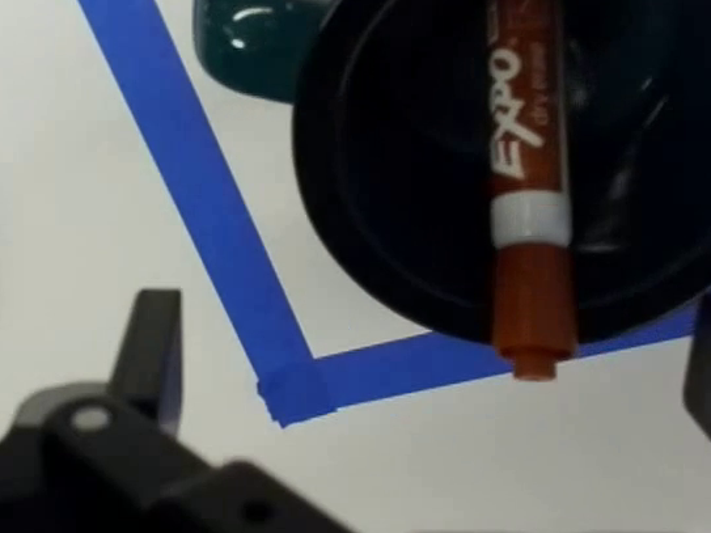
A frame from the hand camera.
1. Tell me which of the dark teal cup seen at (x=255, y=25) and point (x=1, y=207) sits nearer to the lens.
the dark teal cup seen at (x=255, y=25)
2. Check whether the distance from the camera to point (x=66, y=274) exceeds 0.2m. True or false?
true
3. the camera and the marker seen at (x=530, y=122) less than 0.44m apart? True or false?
true
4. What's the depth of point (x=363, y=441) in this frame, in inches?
14.7in
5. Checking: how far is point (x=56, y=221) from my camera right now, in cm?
33.1cm
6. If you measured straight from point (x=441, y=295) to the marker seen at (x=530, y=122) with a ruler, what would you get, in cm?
4.4cm
